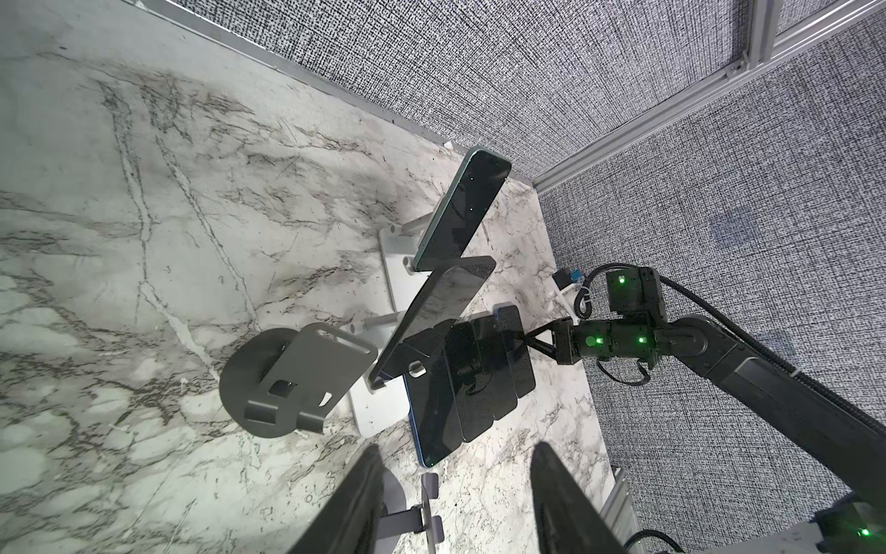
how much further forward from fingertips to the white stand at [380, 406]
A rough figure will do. Approx. 18cm
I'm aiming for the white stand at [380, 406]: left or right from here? Left
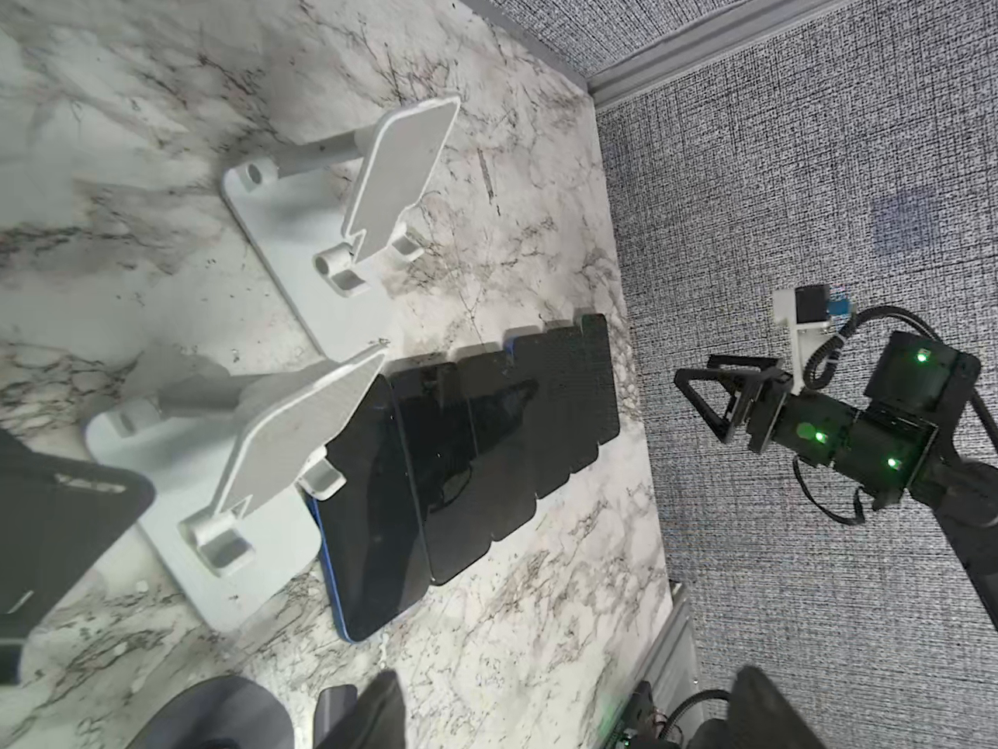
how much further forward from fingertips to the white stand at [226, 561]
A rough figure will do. Approx. 10cm
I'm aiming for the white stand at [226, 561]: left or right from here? Left
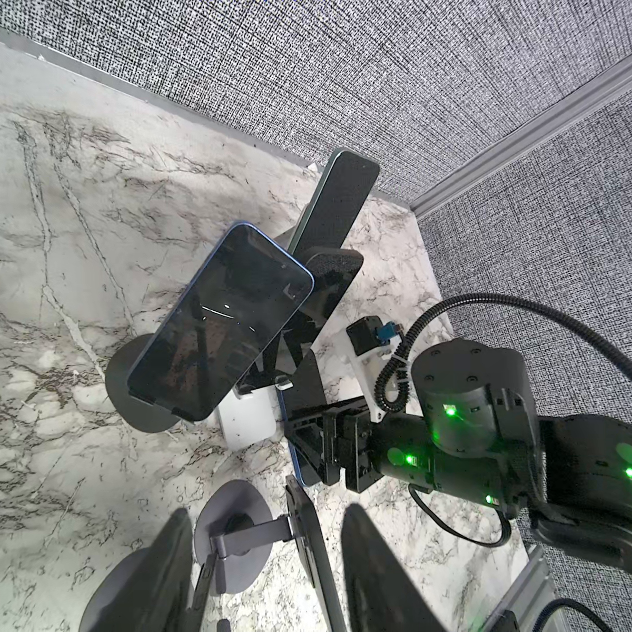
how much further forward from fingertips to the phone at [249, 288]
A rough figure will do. Approx. 16cm
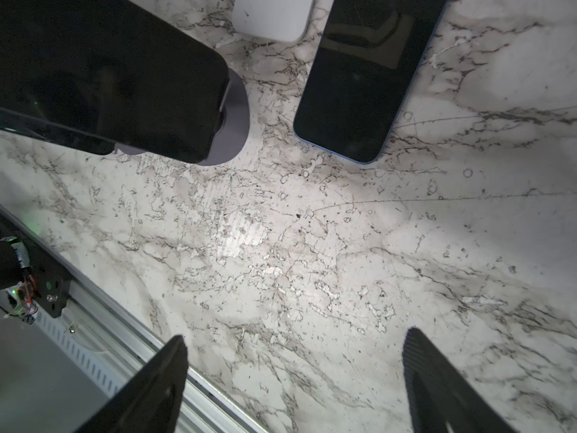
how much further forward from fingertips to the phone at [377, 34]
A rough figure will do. Approx. 14cm
